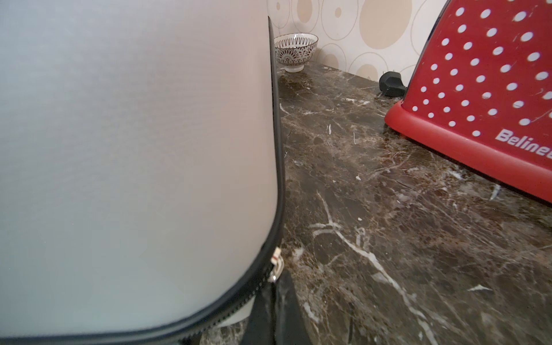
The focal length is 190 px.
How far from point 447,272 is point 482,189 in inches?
4.69

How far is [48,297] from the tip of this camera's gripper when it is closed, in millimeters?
77

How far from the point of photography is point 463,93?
211 millimetres

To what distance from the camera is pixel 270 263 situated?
0.081 metres

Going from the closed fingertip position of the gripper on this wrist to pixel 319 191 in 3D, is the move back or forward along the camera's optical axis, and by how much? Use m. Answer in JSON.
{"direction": "forward", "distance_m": 0.146}

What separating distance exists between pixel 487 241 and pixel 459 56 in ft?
0.582

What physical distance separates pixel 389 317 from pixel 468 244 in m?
0.108

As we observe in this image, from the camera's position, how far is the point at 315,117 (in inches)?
13.72

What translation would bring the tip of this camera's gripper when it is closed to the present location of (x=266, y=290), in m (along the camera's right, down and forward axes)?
(-0.004, -0.006, -0.018)

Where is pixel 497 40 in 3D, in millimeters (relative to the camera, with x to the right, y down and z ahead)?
(206, -113, 179)

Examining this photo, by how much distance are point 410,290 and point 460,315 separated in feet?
0.112

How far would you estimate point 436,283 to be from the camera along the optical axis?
16.8cm

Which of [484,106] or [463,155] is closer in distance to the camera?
[484,106]

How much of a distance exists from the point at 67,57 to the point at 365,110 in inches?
14.93

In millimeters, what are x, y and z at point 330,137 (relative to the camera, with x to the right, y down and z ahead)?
(88, -50, 309)

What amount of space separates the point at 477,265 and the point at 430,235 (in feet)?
0.125

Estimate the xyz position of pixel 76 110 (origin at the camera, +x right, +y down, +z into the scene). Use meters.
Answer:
(-0.041, -0.012, 0.040)

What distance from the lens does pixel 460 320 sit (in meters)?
0.151

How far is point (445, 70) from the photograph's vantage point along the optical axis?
0.711 feet

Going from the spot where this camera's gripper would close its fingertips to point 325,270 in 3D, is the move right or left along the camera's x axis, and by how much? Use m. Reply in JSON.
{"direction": "right", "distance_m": 0.046}

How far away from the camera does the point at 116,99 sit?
4.2 centimetres

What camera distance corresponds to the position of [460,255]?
0.180 meters

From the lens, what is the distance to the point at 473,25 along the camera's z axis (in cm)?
18.8

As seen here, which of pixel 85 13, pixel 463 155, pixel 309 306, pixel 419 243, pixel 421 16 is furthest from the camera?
pixel 421 16

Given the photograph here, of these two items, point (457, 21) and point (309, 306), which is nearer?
point (309, 306)

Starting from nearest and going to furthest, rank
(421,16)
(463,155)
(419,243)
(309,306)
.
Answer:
(309,306)
(419,243)
(463,155)
(421,16)

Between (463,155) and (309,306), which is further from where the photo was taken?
(463,155)
